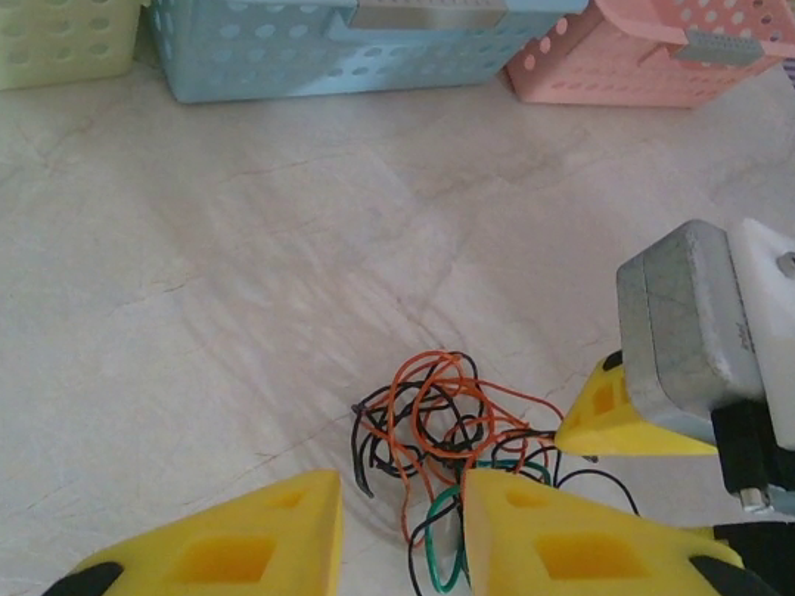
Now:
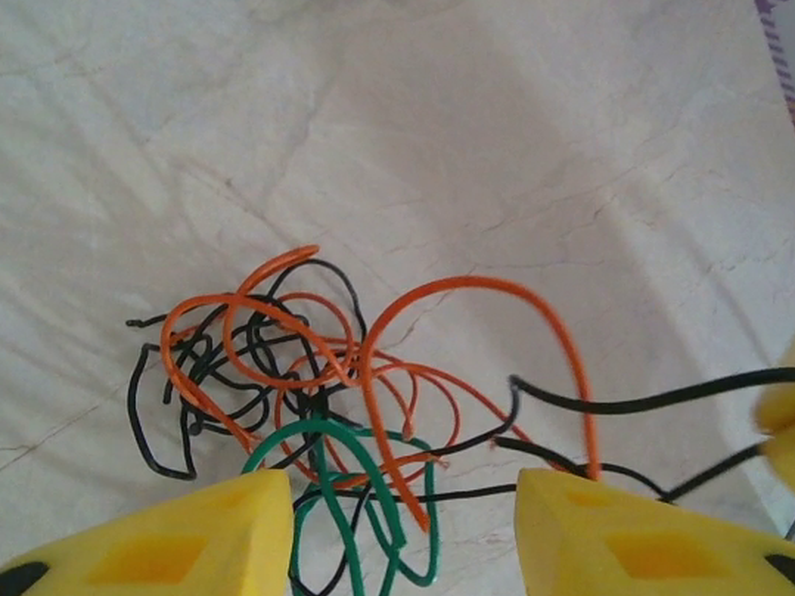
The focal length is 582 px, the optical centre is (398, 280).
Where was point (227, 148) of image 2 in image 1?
[399, 277]
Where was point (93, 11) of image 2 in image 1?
[327, 194]
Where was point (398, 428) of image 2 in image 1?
hidden
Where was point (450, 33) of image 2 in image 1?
[554, 201]
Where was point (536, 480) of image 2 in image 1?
on the gripper
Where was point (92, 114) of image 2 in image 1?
[322, 254]
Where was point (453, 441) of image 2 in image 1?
hidden
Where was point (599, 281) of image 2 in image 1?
hidden
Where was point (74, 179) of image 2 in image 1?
[310, 292]
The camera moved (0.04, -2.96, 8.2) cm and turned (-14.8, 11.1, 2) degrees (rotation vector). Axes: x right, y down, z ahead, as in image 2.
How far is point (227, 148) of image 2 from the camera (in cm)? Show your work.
Same point in image 1: (399, 277)
Lens distortion: small
Without the rotation = (399, 277) rotated by (14.8, -11.1, -2) degrees = (279, 123)
Disparity in x = 279 - 227 = 52 px
Pixels from centre = 279 - 398 = -119 px
Depth = (focal length × move right - pixels from centre × move ahead) / disparity = (582 × 0.04 - (-119) × 8.2) / 52 = (23.28 - (-975.8)) / 52 = 999.08 / 52 = 19.2 cm
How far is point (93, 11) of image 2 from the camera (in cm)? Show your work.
Same point in image 1: (327, 194)
Lens distortion: small
Without the rotation = (327, 194) rotated by (14.8, -11.1, -2) degrees = (191, 27)
Disparity in x = 191 - 93 = 98 px
Pixels from centre = 191 - 398 = -207 px
Depth = (focal length × move right - pixels from centre × move ahead) / disparity = (582 × 0.04 - (-207) × 8.2) / 98 = (23.28 - (-1697.4)) / 98 = 1720.68 / 98 = 17.6 cm
